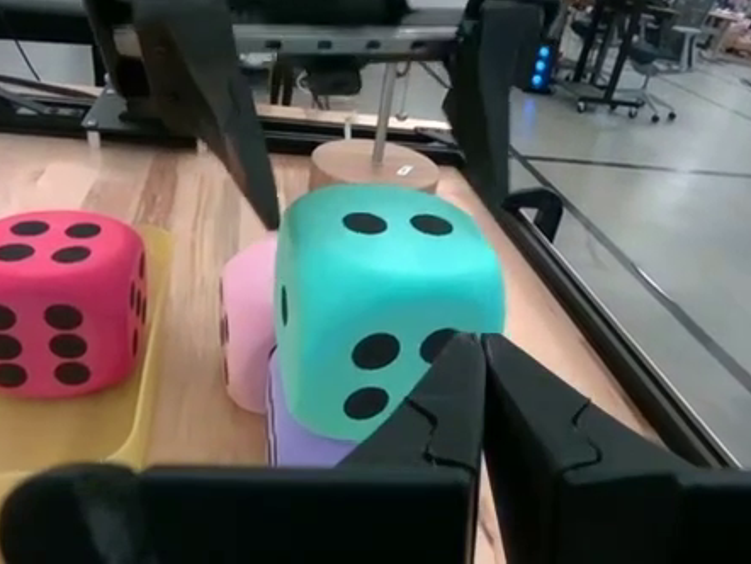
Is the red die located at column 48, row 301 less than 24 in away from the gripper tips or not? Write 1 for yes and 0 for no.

1

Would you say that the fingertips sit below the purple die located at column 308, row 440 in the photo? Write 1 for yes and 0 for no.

0

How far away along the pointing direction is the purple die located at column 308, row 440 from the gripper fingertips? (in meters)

0.090 m

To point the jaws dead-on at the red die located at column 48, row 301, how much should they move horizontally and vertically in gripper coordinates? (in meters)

Left by 0.198 m, then down by 0.059 m

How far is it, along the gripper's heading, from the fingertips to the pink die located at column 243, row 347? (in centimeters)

15.6 cm

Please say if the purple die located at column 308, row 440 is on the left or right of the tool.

Left

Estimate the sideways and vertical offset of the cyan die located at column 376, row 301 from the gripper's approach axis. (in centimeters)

Left by 2.8 cm, then down by 2.2 cm

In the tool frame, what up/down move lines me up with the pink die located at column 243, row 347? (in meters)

Down by 0.088 m

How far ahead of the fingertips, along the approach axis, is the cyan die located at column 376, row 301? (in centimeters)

7.2 cm

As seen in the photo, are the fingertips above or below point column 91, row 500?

Above

